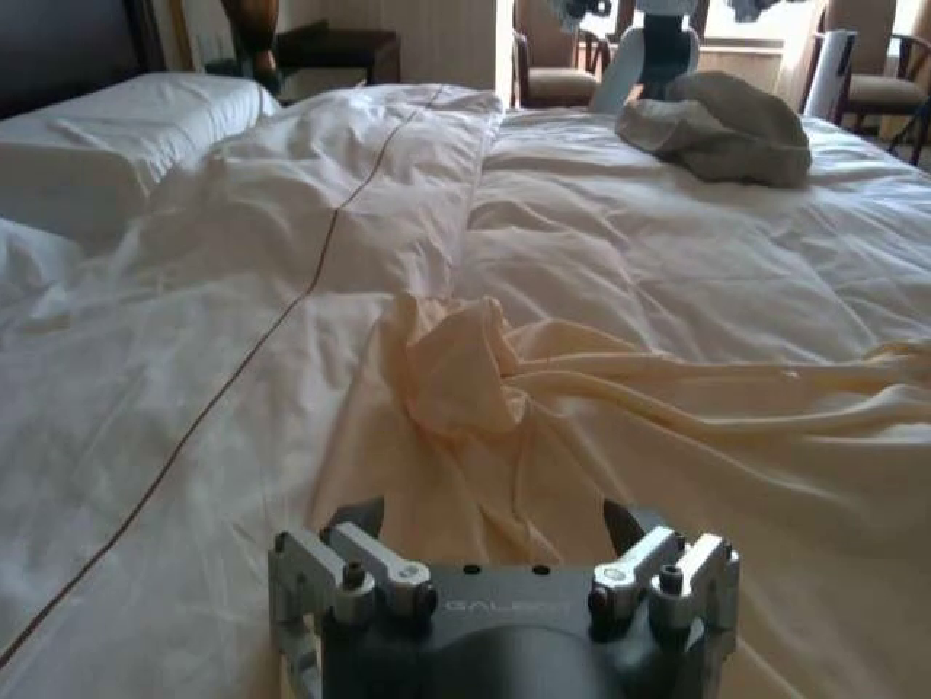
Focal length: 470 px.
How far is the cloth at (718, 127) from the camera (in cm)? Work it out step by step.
True size ~ 37.1 cm
Edges: (666, 102), (808, 170)
Apparent size = sqrt((808 - 666)**2 + (170 - 102)**2) = 157 px
Depth = focal length * true size / apparent size = 470 * 37.1 / 157 = 111.1 cm
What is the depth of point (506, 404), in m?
0.399
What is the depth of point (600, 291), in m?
0.646
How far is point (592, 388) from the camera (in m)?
0.457
